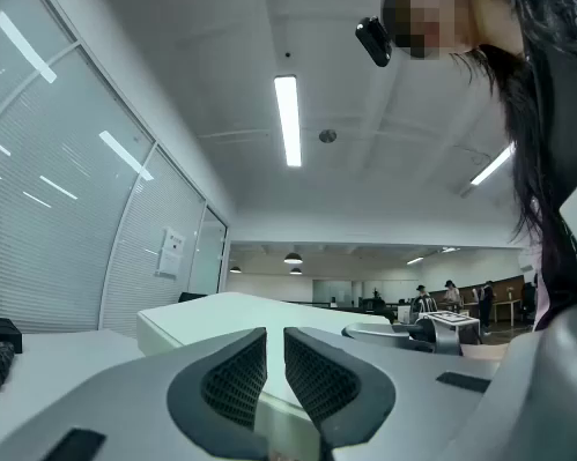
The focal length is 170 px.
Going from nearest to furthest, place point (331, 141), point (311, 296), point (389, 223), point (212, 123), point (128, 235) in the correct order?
point (128, 235) < point (331, 141) < point (212, 123) < point (389, 223) < point (311, 296)

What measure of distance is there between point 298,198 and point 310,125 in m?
1.296

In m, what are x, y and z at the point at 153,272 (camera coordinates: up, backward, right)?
(-0.360, -1.270, -1.207)

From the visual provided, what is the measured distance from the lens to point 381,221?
3037 millimetres

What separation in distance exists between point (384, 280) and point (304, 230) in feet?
10.727

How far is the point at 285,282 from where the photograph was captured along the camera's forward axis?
471.0 cm

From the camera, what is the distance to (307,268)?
4.851 meters

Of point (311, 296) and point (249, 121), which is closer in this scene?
point (249, 121)

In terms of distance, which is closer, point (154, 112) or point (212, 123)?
point (154, 112)

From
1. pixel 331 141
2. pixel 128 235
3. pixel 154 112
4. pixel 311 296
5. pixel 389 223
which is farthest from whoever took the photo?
pixel 311 296

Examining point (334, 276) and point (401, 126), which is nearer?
point (401, 126)

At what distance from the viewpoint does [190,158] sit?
181.5cm

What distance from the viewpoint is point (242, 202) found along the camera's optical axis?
3.331 m

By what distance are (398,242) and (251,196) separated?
2.854 metres

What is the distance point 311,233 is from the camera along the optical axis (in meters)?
3.016

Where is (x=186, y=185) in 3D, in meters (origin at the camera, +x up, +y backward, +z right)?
(0.539, -1.795, -1.157)

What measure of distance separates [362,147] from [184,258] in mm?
3123

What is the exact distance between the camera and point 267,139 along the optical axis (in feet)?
8.518

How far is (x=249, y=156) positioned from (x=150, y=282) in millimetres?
2483

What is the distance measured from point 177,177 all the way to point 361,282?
4.860 metres

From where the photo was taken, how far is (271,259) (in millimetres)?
5010

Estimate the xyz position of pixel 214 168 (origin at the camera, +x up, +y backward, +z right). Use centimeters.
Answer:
(96.0, -243.2, -109.5)

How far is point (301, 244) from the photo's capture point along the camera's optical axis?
3.035 m
